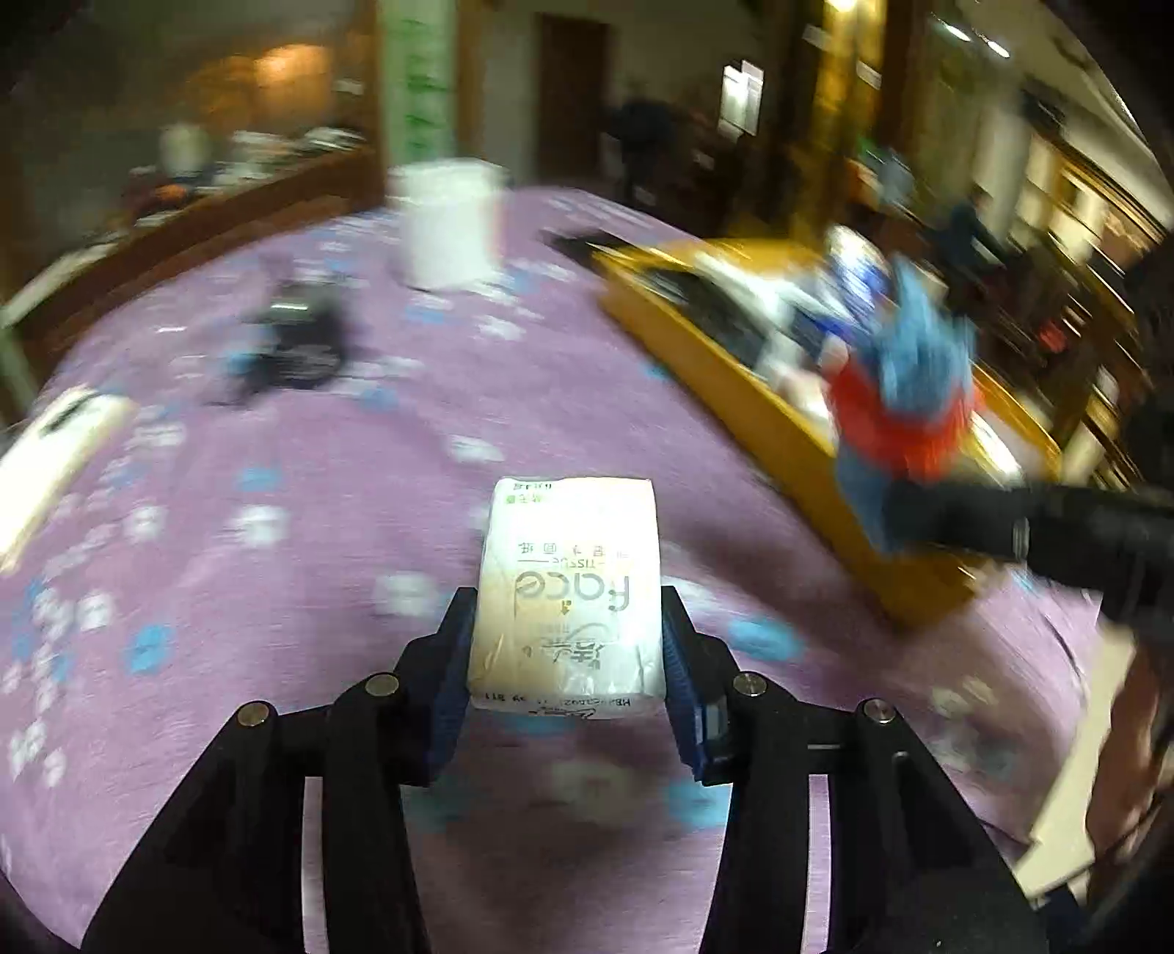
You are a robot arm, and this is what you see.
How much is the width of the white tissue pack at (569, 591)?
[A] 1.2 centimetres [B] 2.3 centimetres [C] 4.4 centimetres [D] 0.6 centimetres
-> C
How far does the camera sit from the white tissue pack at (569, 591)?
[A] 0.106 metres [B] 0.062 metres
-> A
